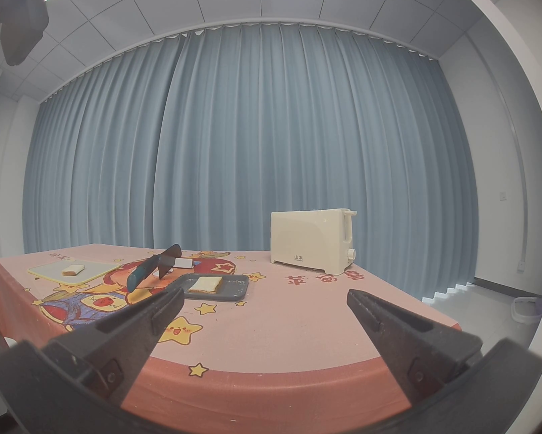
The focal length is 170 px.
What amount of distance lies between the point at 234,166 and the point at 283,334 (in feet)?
3.758

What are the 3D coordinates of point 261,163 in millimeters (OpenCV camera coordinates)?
(-64, -375, 1199)

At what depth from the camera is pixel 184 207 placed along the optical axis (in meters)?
1.209

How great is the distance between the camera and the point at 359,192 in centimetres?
124.6

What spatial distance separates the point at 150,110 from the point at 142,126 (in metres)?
0.162

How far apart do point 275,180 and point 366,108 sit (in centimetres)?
102.9

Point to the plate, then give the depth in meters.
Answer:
[237,287], 0.348 meters

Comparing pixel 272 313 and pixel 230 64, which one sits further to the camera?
pixel 230 64

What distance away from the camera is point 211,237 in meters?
1.212

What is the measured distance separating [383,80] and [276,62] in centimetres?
105.3

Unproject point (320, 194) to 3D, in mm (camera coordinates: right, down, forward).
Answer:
(356, -160, 1232)

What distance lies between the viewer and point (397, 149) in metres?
1.232

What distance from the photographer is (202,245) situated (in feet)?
4.063

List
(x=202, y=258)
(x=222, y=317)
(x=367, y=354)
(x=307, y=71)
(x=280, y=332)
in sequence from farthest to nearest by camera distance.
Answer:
(x=307, y=71) > (x=202, y=258) > (x=222, y=317) > (x=280, y=332) > (x=367, y=354)

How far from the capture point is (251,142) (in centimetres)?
121.5

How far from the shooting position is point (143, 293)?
285 mm

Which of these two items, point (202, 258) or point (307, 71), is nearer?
point (202, 258)

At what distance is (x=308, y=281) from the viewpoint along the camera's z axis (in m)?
0.382
